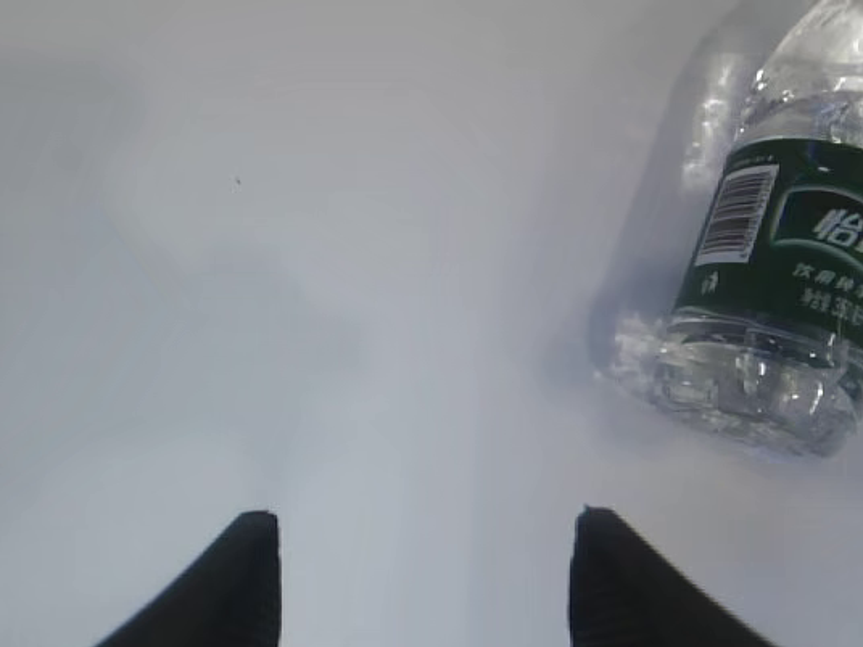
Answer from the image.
1. How far would the fingers have to move in a straight line to touch the bottle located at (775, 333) in mm? A rough figure will do. Tell me briefly.
Approximately 148 mm.
